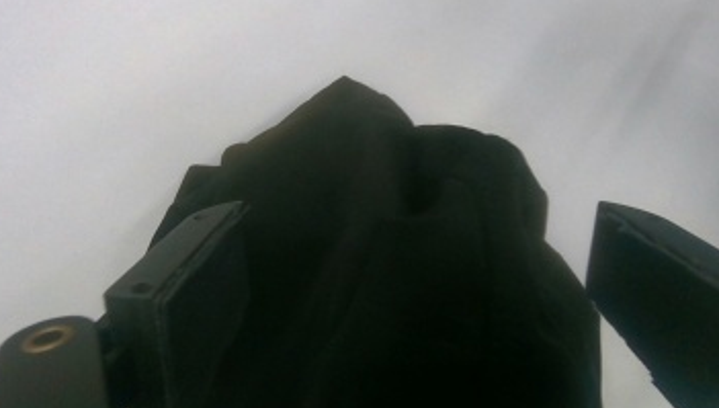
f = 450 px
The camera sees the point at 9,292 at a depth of 7.1 inches.
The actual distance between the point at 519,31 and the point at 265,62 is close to 6.3 inches.
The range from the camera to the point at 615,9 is 11.8 inches.
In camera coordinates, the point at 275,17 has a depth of 10.4 inches.
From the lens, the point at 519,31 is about 11.0 inches away.
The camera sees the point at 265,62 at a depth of 9.7 inches.
